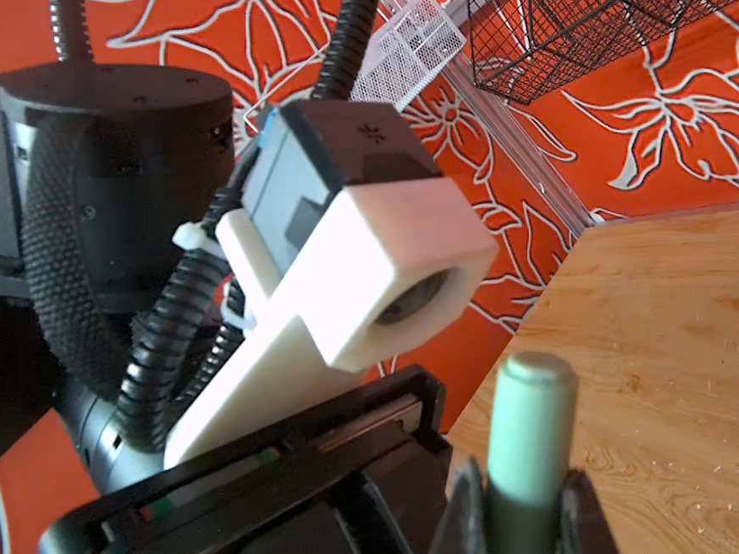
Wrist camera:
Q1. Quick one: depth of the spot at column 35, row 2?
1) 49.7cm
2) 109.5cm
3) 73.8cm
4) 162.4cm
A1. 3

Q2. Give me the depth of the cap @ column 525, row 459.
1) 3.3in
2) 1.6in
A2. 1

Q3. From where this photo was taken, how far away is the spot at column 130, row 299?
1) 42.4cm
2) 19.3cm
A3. 2

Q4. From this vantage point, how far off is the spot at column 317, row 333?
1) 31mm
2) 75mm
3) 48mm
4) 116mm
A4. 4

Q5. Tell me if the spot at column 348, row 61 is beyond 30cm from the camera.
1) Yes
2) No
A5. 2

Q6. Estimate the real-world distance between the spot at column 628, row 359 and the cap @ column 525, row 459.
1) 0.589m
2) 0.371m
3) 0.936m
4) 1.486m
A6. 1

